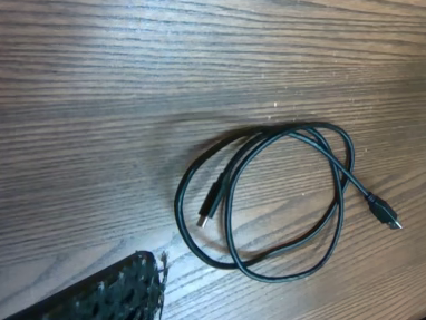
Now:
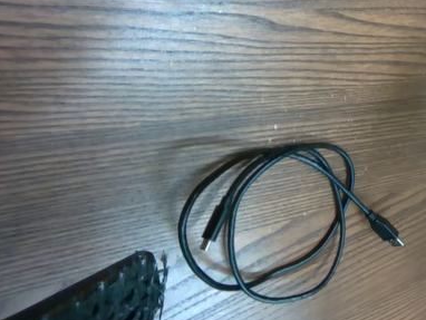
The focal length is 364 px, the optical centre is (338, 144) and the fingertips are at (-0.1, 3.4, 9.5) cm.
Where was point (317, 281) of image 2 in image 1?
[314, 262]
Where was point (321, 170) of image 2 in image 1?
[321, 150]
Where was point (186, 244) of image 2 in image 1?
[183, 221]
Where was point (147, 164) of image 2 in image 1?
[143, 138]
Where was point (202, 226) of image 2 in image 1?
[199, 204]
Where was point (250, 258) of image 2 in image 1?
[247, 236]
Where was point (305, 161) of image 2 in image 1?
[304, 140]
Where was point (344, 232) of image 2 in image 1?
[342, 213]
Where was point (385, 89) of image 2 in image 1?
[387, 69]
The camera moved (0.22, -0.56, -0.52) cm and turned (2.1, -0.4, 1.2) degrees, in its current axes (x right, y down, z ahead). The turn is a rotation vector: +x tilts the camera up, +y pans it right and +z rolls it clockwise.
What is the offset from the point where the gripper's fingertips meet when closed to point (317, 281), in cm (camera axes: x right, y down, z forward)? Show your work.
Same point in image 1: (314, 262)
Lens distortion: small
Corrected for the turn = (314, 262) rotated by (-2.1, 0.4, -1.2) degrees = (319, 277)
Disparity in y = 277 - 281 = -4 px, too small to triangulate
Depth ≈ 32.7 cm
Right of the camera = (x - centre x) · depth / focal length = (317 - 338) · 32.7 / 364 = -1.9 cm
Down from the camera = (y - centre y) · depth / focal length = (281 - 144) · 32.7 / 364 = 12.3 cm
Offset = (right, down, depth) - fingertips = (-1.9, 12.3, 32.7) - (-0.1, 3.4, 9.5) = (-1.8, 8.9, 23.2) cm
If I closed now, would that point be between the fingertips? no
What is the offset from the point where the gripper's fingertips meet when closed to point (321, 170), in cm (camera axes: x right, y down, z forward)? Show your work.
Same point in image 1: (321, 150)
Lens distortion: small
Corrected for the turn = (321, 150) rotated by (-2.1, 0.4, -1.2) degrees = (324, 164)
Disparity in y = 164 - 170 = -6 px, too small to triangulate
Depth ≈ 29.2 cm
Right of the camera = (x - centre x) · depth / focal length = (321 - 338) · 29.2 / 364 = -1.4 cm
Down from the camera = (y - centre y) · depth / focal length = (170 - 144) · 29.2 / 364 = 2.1 cm
Offset = (right, down, depth) - fingertips = (-1.4, 2.1, 29.2) - (-0.1, 3.4, 9.5) = (-1.3, -1.3, 19.7) cm
If I closed now, would that point be between the fingertips? no
